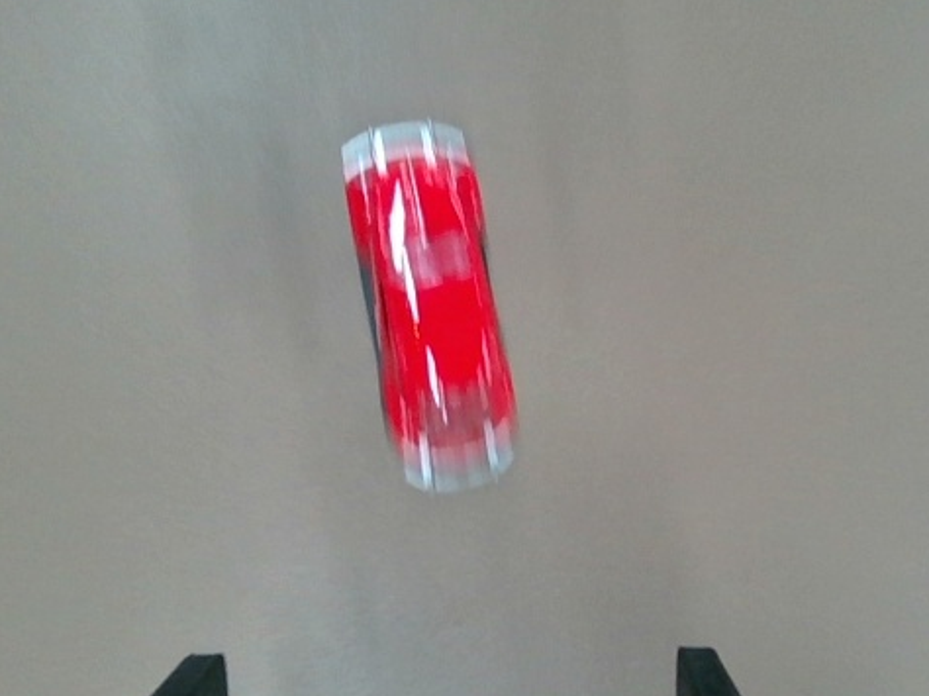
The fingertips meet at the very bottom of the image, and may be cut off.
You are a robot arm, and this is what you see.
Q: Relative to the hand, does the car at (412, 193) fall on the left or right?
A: From what I can see, left.
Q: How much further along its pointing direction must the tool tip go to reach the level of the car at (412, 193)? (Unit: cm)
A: Close to 6.8 cm.
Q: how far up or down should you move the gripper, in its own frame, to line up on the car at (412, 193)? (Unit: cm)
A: The gripper should go 11.1 cm up.
